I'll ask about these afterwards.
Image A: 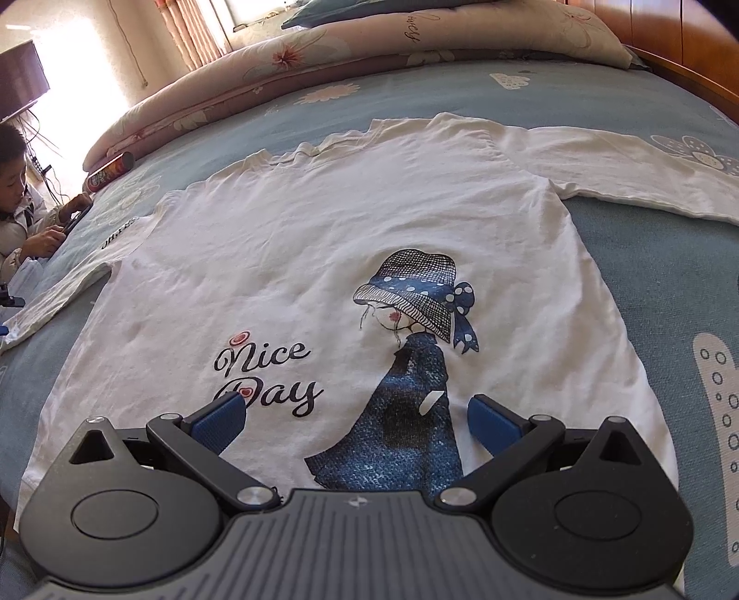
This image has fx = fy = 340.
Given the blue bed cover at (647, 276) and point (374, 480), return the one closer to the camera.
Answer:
Point (374, 480).
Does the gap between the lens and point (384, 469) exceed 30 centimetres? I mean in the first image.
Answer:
Nope.
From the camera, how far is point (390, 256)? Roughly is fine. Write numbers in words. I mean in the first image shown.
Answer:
Twenty-two centimetres.
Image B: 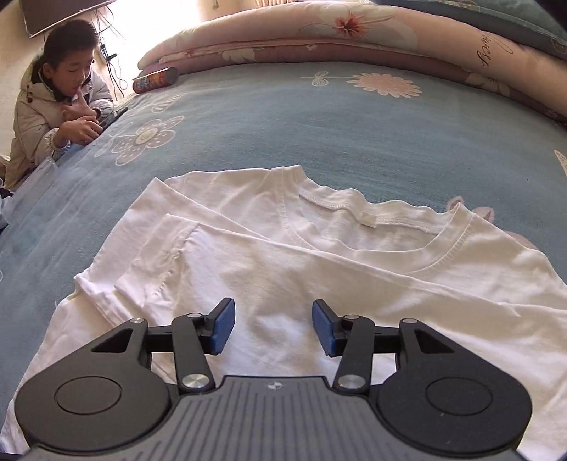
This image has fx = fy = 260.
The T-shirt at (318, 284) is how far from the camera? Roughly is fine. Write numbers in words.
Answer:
Eighteen centimetres.
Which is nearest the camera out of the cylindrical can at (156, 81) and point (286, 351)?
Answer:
Point (286, 351).
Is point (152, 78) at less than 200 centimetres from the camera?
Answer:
Yep.
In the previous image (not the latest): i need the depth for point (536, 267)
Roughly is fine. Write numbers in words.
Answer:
Nineteen centimetres.
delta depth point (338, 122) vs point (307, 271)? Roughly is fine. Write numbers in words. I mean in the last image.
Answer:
Fourteen centimetres.
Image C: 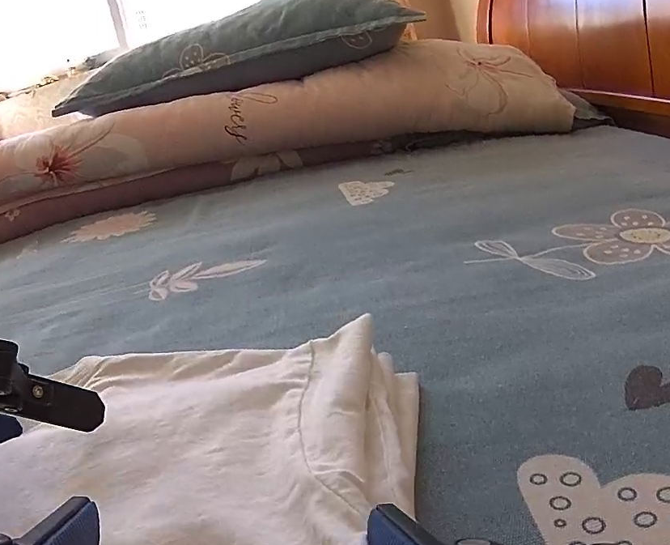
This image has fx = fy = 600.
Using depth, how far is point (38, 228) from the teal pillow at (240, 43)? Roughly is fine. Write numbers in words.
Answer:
Fifty-one centimetres.
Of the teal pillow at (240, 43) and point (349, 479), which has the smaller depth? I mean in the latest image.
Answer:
Point (349, 479).
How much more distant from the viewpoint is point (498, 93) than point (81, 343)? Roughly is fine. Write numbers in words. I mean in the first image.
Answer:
Fourteen centimetres.
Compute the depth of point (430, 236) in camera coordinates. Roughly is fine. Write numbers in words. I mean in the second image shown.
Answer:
Eighteen centimetres.
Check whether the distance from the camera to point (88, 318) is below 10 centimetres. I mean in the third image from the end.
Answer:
Nope.
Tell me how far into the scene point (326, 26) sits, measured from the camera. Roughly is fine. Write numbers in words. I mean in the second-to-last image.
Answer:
Forty-nine centimetres.
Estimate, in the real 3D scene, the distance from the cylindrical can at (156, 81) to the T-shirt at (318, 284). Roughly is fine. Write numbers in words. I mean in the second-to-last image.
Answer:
Ninety-three centimetres.
